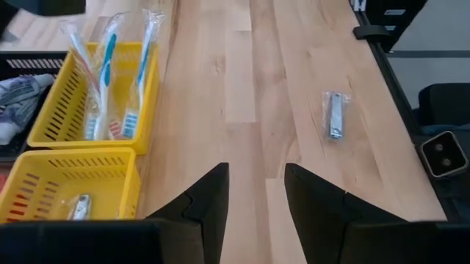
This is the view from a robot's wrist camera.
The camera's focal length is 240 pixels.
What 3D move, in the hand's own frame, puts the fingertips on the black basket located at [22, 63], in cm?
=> left: 29.9 cm; up: 3.7 cm; forward: 23.2 cm
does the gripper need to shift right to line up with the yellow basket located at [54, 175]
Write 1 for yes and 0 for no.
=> 0
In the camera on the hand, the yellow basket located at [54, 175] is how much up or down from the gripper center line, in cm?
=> down: 7.4 cm
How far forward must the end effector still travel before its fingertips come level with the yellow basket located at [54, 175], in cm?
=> 12.7 cm
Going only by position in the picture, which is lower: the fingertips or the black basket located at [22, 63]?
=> the fingertips
